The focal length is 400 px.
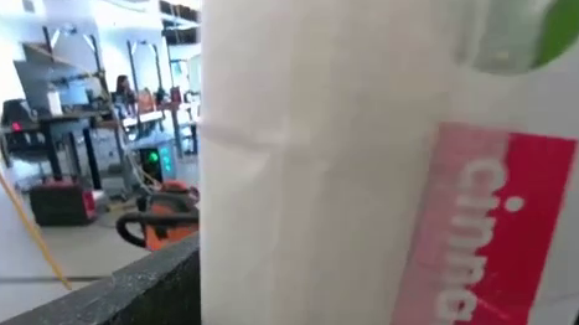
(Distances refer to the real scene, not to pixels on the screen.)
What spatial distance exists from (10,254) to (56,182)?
812 millimetres

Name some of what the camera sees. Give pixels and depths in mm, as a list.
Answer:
- box (429, 176): 50 mm

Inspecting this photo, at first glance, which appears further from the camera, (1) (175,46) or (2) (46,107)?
(1) (175,46)

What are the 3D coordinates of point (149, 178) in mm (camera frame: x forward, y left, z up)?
(4343, 1439, -167)

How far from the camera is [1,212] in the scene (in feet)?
14.016

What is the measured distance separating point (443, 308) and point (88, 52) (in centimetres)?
494.4

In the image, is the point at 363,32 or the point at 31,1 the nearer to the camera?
the point at 363,32

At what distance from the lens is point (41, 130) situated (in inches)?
155.11

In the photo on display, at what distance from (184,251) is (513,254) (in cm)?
6.7

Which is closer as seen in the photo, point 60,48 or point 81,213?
point 81,213

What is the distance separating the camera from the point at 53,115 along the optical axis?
12.755 ft

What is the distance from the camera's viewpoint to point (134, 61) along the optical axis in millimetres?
4758

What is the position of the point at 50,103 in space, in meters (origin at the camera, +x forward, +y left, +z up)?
(3.875, 2.141, 0.526)

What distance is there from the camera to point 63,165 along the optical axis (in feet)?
13.404

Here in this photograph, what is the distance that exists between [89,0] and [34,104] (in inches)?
60.00

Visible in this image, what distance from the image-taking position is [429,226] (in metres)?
0.052

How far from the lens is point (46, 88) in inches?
151.71

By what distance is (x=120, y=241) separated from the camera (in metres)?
3.288
